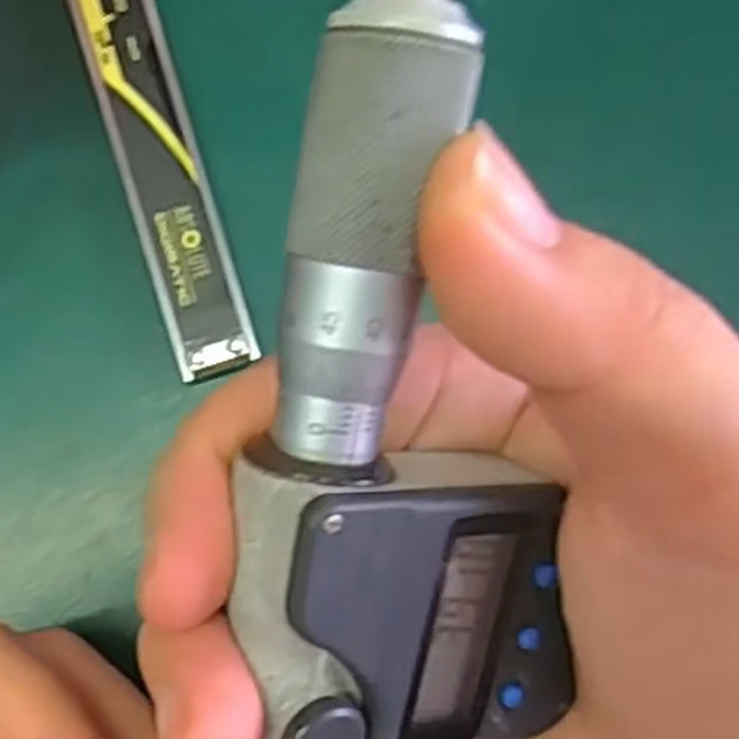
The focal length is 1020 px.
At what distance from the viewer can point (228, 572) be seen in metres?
0.130

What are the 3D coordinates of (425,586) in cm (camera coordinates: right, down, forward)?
(0.7, 2.9, 13.4)

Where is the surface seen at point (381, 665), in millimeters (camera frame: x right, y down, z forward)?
(2, 39, 133)

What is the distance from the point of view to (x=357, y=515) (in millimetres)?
124

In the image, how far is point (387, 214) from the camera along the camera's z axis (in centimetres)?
12.3

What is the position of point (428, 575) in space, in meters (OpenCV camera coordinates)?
(0.008, 0.027, 0.133)

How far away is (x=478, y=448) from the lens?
0.508ft

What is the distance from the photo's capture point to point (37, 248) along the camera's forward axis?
0.221m

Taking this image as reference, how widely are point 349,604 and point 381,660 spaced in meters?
0.012

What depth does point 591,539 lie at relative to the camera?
0.138m

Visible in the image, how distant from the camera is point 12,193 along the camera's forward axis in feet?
0.732

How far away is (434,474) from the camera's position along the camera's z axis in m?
0.153

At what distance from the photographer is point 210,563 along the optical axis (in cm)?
12.8

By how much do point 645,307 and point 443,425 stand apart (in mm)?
39
